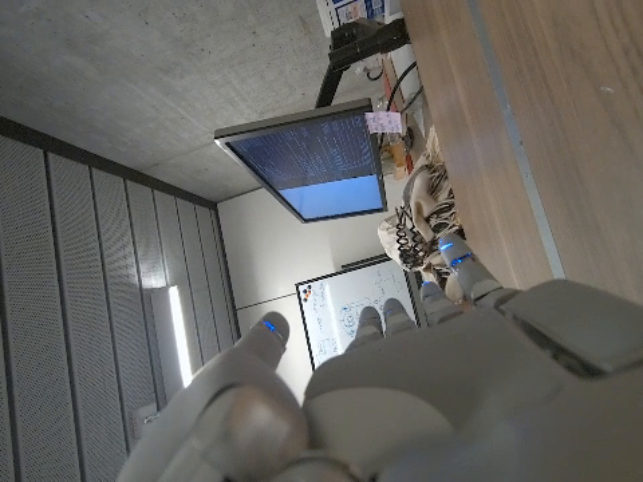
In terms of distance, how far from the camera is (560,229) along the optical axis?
20.5 cm

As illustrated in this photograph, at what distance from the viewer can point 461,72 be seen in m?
0.33

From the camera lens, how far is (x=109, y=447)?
4.452ft

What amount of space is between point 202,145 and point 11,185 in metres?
0.82

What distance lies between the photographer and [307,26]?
48.13 inches

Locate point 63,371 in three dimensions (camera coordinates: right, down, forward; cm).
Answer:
(-104.7, 49.5, 128.3)

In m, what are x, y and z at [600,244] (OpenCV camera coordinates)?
(0.170, 0.002, 0.167)

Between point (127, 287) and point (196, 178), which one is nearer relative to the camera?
point (127, 287)

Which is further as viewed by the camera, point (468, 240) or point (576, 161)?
point (468, 240)

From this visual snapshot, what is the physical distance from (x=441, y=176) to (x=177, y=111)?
1367 mm

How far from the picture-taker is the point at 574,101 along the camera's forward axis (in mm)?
166

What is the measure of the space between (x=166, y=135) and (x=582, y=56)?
182.6cm

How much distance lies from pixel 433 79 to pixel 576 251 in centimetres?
35.3

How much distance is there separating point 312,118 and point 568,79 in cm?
55.0

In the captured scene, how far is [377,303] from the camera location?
197.5 cm

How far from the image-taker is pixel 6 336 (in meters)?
1.15

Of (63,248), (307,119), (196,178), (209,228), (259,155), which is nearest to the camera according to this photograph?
(307,119)

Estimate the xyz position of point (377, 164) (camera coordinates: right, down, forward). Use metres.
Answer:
(0.166, -0.205, 0.865)

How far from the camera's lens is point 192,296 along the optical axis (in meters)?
2.11

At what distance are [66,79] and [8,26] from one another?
22.0 cm

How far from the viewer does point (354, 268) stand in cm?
204.5

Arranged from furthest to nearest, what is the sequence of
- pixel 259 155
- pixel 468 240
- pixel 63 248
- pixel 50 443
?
pixel 63 248 → pixel 50 443 → pixel 259 155 → pixel 468 240

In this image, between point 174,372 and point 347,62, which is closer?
point 347,62
